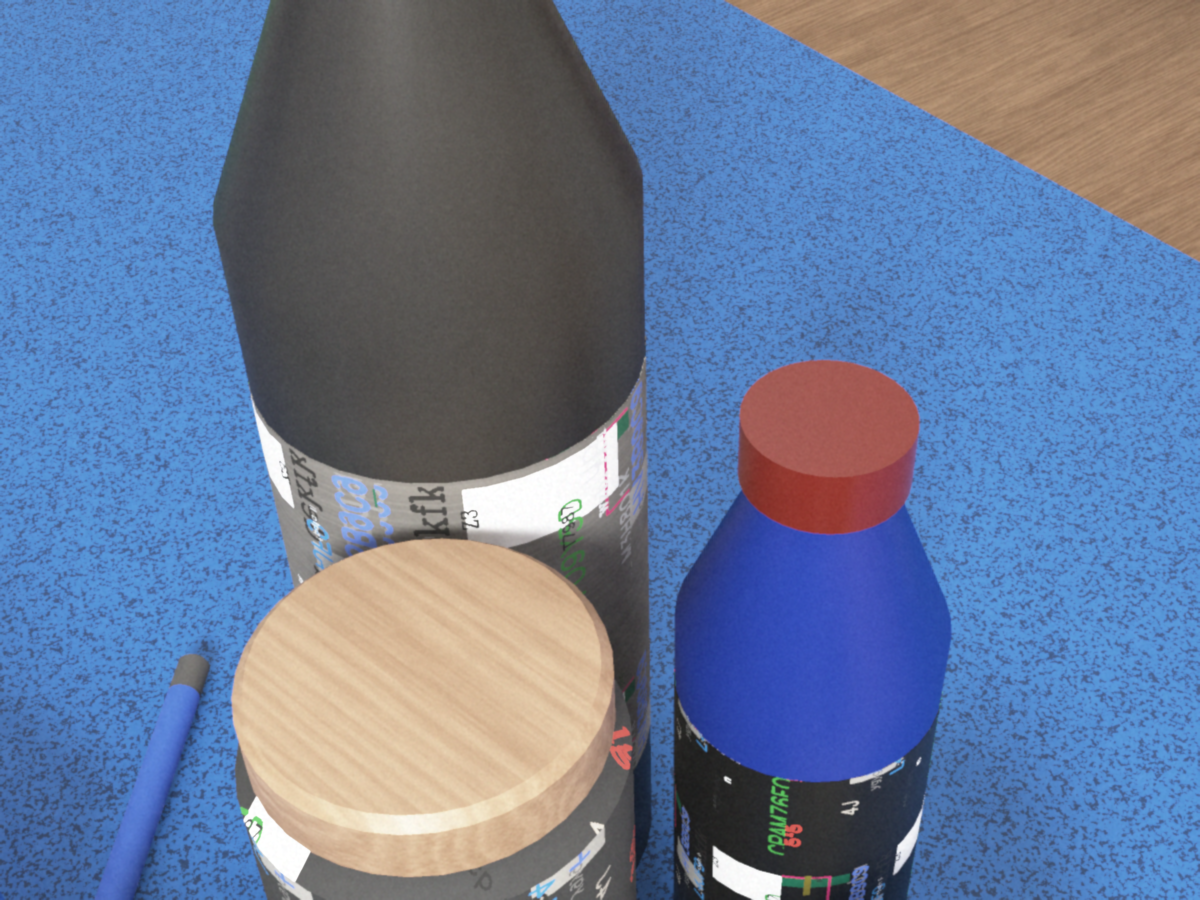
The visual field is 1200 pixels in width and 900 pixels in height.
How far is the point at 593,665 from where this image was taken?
26.4 centimetres

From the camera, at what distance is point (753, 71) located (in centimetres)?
68.8

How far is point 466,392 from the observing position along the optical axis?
0.273m

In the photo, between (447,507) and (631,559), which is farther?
(631,559)

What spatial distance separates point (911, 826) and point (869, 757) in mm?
38

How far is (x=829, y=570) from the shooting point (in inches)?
10.98

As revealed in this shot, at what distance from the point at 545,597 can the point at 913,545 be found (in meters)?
0.067

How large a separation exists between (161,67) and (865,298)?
331 millimetres

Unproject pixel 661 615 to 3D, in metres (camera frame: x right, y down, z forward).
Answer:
(0.017, 0.047, 0.463)

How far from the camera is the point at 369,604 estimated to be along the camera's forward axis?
0.275m

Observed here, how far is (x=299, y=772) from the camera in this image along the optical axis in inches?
9.82

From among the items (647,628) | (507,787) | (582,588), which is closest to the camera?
(507,787)

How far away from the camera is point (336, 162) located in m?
0.256

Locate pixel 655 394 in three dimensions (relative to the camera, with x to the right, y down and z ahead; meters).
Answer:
(0.018, -0.018, 0.534)

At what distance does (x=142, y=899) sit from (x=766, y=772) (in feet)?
0.588

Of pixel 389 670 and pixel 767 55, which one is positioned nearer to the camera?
pixel 389 670

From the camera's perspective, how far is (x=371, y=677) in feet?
0.863

